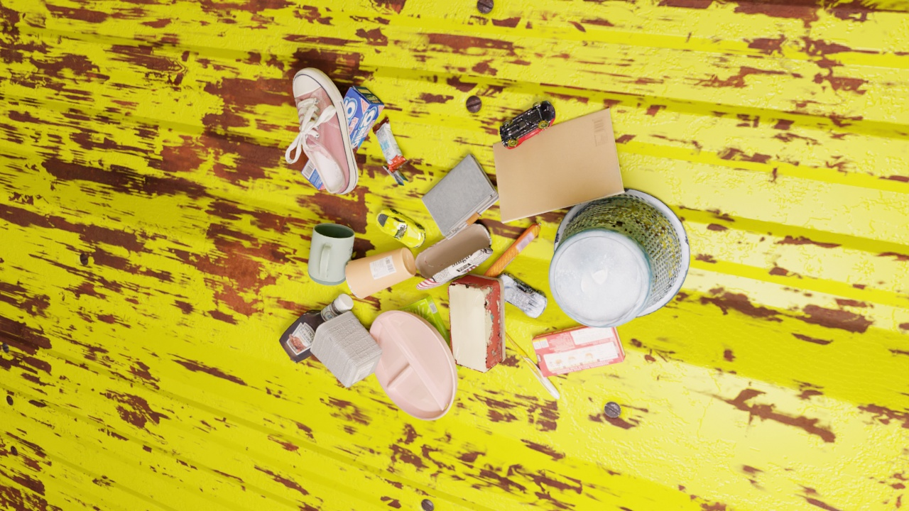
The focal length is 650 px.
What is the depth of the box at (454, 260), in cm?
119.0
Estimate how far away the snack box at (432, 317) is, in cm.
127.9
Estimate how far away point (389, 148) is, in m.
1.206
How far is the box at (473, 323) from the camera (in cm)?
118.4
